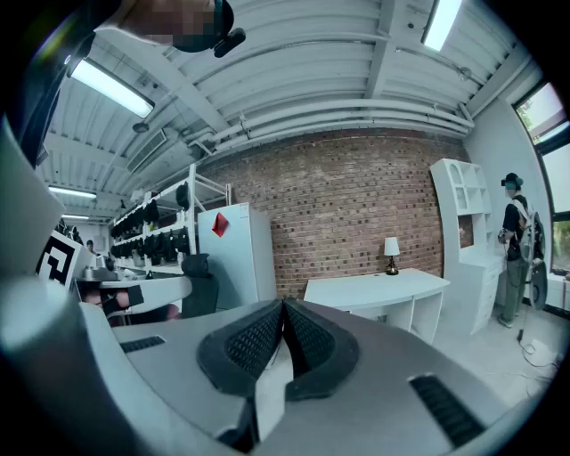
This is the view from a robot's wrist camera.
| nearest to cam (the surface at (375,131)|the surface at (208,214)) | the surface at (208,214) |
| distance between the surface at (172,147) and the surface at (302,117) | 1.76 meters |
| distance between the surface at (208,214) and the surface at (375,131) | 2.25 meters |
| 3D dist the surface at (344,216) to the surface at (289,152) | 1.05 meters |
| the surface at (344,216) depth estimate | 1.43 meters |
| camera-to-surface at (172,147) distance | 1.34 meters |
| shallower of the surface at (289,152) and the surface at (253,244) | the surface at (253,244) |
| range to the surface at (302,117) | 1.34 meters |
